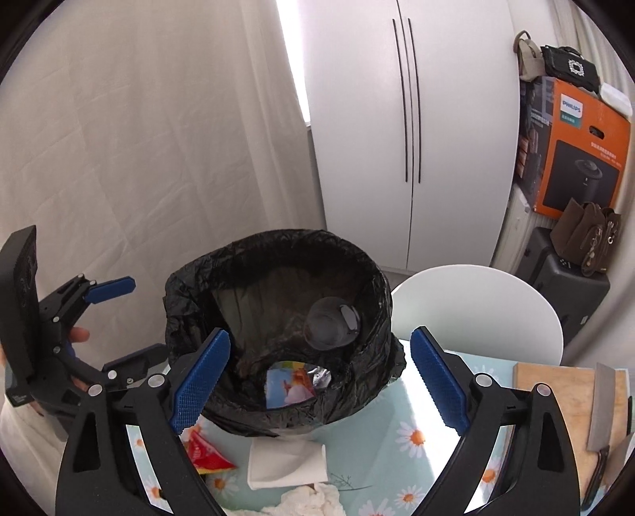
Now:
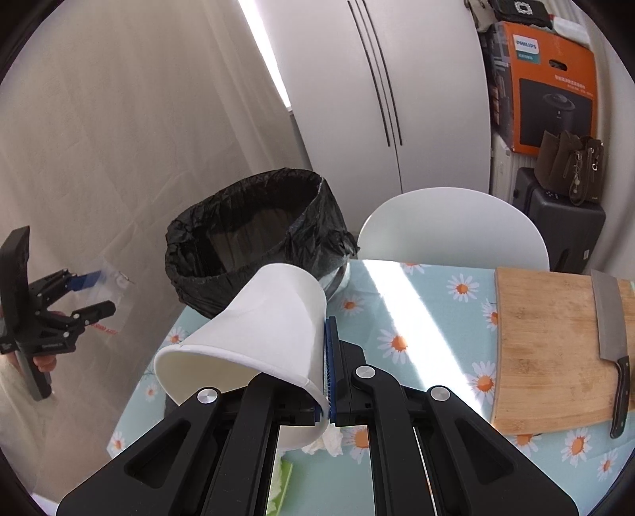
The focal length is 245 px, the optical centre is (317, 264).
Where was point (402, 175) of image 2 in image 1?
[413, 213]
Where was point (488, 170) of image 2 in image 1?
[502, 220]
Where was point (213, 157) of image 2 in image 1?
[221, 171]
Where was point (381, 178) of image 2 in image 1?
[392, 213]
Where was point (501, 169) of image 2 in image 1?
[516, 225]
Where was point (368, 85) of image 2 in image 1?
[398, 114]
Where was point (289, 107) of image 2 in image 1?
[308, 122]
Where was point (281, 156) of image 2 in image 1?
[292, 175]
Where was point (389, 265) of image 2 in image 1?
hidden
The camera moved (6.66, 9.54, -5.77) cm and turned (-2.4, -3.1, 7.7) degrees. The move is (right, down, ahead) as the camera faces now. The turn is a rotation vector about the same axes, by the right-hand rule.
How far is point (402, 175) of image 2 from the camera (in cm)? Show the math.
Same point in image 1: (413, 213)
Lens distortion: too large to triangulate
Depth by eye ~ 117.5 cm
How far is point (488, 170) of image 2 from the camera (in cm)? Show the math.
Same point in image 1: (502, 220)
Lens distortion: too large to triangulate
Depth by eye ~ 92.7 cm
